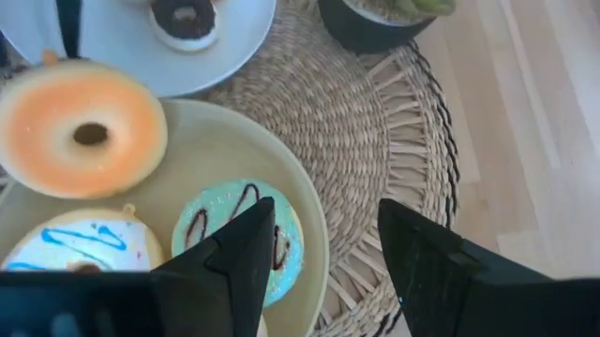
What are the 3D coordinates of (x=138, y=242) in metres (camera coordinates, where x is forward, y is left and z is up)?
(0.174, 0.093, -0.043)

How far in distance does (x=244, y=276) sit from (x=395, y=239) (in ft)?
0.154

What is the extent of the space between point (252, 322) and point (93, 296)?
5.2 centimetres

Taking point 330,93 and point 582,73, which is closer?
point 330,93

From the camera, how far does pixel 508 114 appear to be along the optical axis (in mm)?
297

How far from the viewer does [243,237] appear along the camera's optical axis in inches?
3.03

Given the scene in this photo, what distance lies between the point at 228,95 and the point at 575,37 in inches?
15.24

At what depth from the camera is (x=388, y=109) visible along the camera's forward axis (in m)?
0.267

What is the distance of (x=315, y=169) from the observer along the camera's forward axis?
0.242m

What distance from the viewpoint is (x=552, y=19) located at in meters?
0.339

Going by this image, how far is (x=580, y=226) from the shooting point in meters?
0.285

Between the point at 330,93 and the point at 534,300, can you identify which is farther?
the point at 330,93

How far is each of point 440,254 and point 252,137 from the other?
17.0 cm

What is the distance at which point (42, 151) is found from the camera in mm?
161

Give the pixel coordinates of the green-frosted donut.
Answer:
(218, 223)

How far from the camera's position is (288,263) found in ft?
0.623

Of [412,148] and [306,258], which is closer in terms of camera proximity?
[306,258]

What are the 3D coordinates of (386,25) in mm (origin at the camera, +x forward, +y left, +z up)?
(218, -62, 102)
